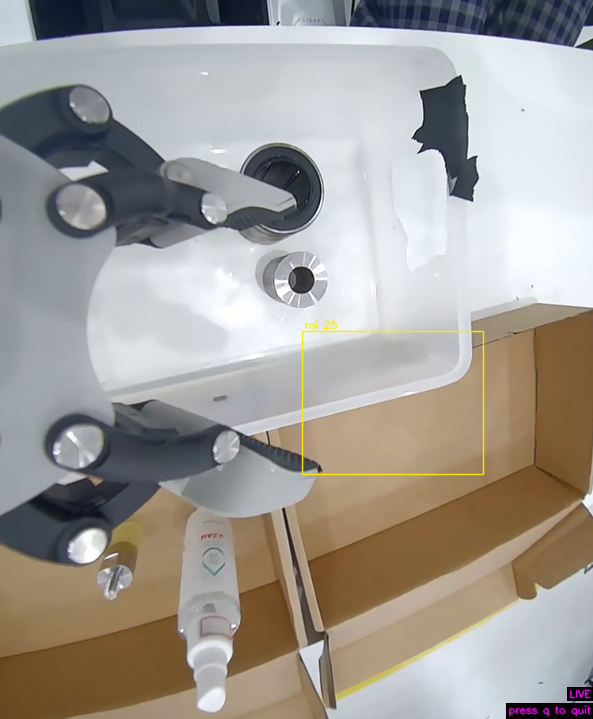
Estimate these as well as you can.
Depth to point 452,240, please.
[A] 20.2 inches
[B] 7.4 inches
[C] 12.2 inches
[B]
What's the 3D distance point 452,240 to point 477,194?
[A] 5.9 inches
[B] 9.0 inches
[A]
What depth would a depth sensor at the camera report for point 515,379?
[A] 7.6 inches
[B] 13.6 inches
[B]
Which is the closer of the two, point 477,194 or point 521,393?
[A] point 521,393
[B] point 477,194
[B]
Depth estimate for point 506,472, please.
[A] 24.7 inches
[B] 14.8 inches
[B]
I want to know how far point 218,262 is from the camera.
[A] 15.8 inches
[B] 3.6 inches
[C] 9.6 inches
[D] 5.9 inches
[C]
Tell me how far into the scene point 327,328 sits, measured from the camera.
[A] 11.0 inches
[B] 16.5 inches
[A]
